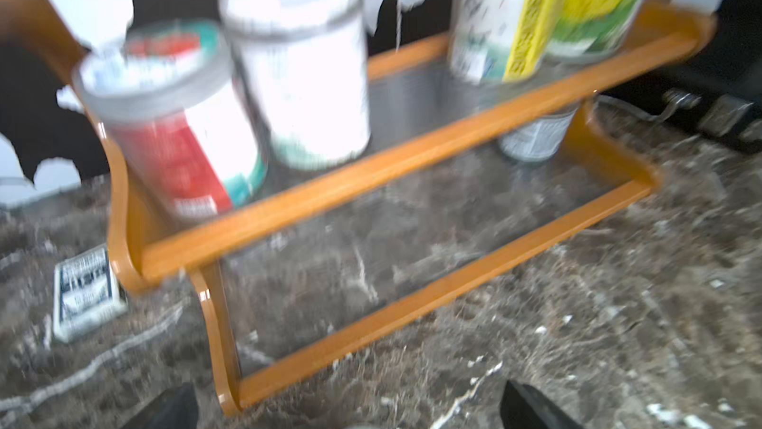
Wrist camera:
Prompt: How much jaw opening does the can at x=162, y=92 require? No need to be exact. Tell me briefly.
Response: Roughly 71 mm.

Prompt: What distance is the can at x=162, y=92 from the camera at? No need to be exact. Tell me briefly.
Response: Roughly 159 mm.

